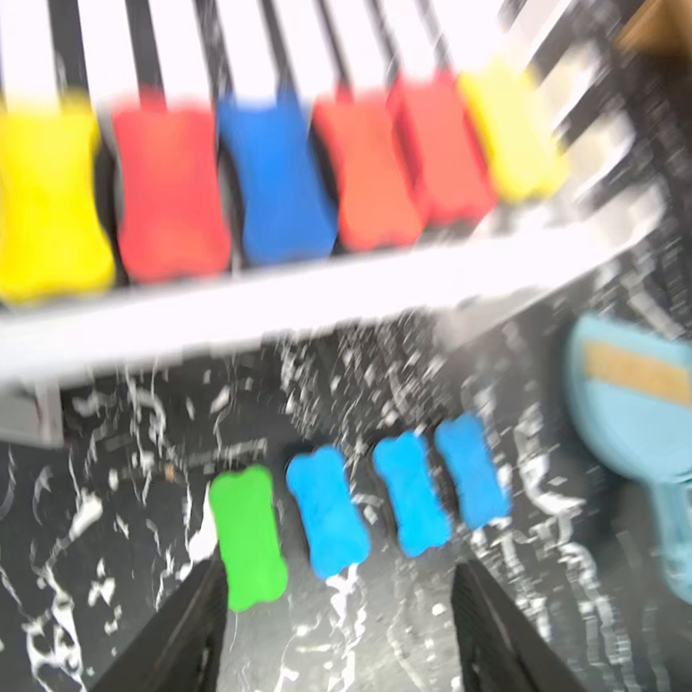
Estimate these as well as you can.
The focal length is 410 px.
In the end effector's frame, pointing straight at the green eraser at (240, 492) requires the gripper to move down.
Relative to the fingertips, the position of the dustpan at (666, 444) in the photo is higher.
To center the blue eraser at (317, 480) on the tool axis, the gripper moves 1.7 cm to the left and 10.0 cm down.
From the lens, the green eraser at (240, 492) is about 25.0 cm away.
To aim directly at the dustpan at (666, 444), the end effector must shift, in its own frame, down.
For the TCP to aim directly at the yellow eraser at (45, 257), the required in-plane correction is 9.7 cm to the left and 5.4 cm up.
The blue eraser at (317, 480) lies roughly 17.2 cm from the fingertips.
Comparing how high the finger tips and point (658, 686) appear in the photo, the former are higher.
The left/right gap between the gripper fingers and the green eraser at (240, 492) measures 6.3 cm to the left.
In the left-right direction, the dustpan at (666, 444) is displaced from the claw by 26.6 cm to the right.
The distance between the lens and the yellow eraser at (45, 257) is 13.3 cm.
